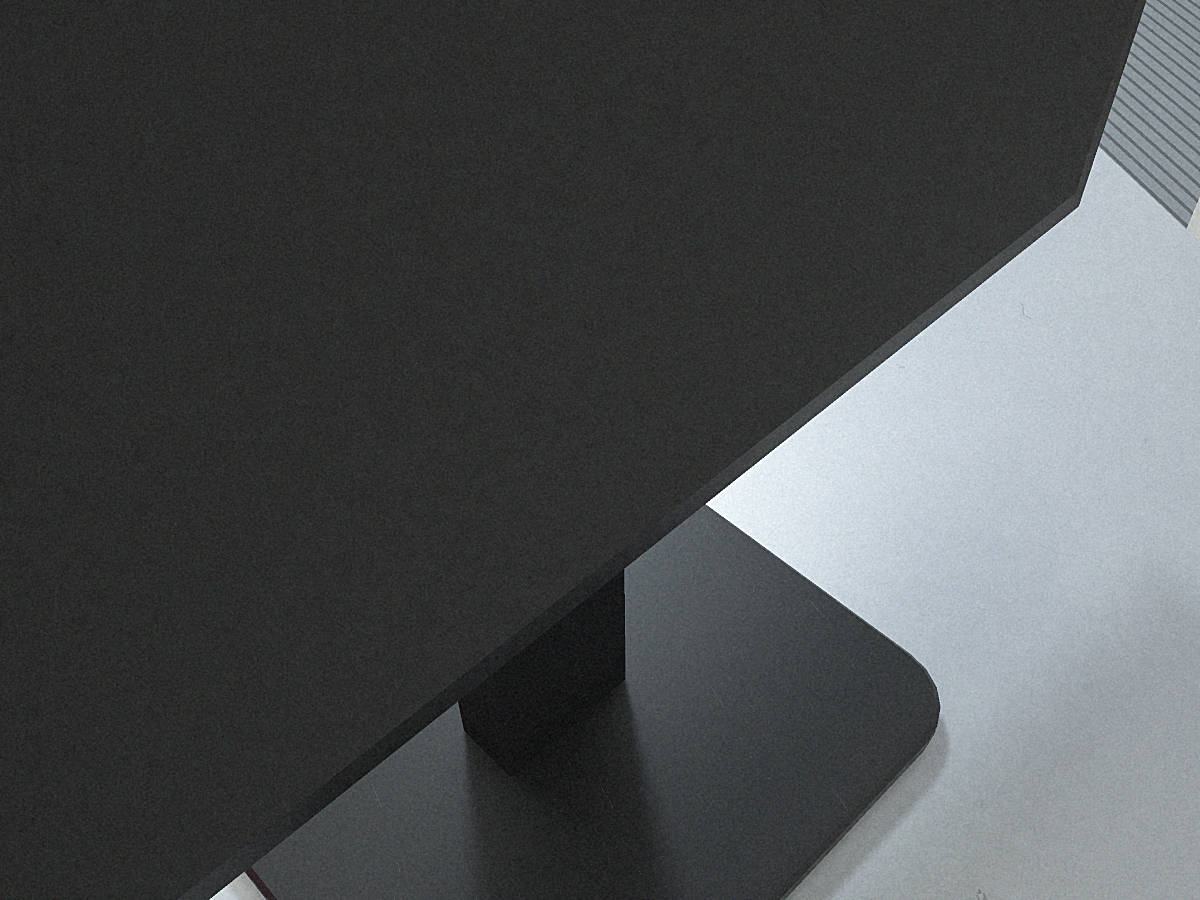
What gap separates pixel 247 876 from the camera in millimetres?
393

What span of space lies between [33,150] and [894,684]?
34.4cm

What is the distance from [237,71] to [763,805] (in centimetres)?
29.9

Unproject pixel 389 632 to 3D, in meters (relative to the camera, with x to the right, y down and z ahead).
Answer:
(-0.051, 0.044, 0.287)

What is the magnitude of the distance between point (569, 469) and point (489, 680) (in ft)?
0.299

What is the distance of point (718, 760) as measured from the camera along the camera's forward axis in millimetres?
407

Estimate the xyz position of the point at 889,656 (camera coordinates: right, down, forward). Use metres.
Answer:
(0.105, 0.075, 0.434)

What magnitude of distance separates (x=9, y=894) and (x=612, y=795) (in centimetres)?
20.3

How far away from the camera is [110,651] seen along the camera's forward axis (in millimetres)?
223

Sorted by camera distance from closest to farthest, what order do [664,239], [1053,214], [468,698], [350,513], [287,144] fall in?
1. [287,144]
2. [350,513]
3. [664,239]
4. [468,698]
5. [1053,214]

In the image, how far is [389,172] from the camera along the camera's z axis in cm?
21.0

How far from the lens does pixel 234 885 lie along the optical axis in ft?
1.284

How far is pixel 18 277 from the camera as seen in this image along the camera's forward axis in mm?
170

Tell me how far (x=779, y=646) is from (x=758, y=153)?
0.208 m

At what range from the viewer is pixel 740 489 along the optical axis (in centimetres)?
50.3

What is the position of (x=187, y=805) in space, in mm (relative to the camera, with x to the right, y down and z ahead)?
(-92, 79, 266)

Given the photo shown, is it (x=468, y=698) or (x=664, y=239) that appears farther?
(x=468, y=698)

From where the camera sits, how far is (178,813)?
26.5 cm

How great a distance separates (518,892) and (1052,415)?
0.313m

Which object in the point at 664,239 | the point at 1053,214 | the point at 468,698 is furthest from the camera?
the point at 1053,214

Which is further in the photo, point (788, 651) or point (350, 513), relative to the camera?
point (788, 651)

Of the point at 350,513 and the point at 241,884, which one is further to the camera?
the point at 241,884

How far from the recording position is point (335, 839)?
15.39 inches
